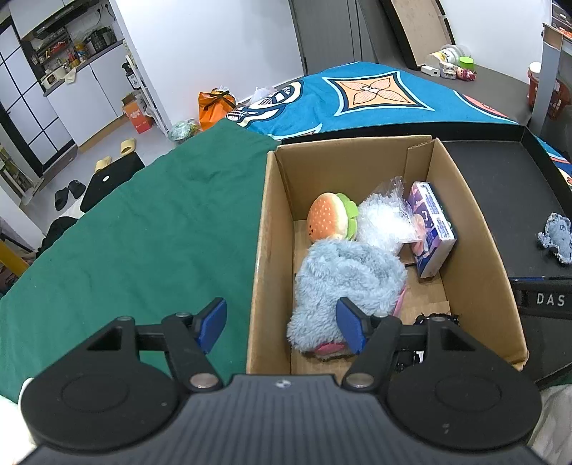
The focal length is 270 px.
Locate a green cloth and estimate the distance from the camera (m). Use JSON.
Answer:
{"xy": [142, 233], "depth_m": 0.358}

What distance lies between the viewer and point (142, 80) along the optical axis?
1.157 m

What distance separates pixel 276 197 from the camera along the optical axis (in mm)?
212

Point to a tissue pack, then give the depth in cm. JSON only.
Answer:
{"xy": [431, 229], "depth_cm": 18.6}

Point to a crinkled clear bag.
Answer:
(382, 222)

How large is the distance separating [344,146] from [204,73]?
130.6cm

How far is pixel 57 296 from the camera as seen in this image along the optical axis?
324 mm

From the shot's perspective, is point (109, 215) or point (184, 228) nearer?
point (184, 228)

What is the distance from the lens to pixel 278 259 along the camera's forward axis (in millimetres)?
196

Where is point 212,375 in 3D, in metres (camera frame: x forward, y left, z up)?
(0.061, 0.018, -0.035)

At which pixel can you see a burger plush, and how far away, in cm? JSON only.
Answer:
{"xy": [329, 220], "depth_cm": 22.8}

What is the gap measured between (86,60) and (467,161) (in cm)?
266.2

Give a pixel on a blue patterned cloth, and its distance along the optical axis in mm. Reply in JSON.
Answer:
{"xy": [375, 96], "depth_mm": 441}

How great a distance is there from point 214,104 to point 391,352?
133.4 centimetres

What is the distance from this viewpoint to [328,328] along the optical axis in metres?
0.155

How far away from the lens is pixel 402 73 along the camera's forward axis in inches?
18.80

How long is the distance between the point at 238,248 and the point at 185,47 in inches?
50.13

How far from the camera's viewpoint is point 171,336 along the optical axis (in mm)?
80

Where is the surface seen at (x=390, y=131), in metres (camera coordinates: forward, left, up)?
(0.327, -0.151, 0.149)

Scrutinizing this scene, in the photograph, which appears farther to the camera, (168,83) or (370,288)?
(168,83)

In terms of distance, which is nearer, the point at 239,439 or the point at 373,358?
the point at 239,439

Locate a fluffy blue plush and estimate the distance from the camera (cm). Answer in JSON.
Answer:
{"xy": [346, 275], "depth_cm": 16.1}

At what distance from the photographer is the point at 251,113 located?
1.584 ft
